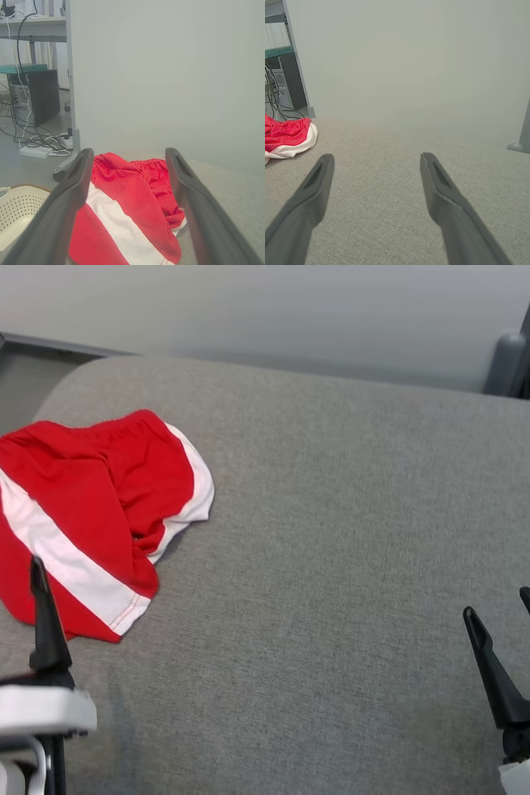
(1) Estimate the camera's range to the spot at 268,34.
Solution: approximately 1953 millimetres
(2) What's the depth of the spot at 358,167 in this frame?
Solution: approximately 318 millimetres
(3) i need the depth for the spot at 518,73
Solution: approximately 579 millimetres
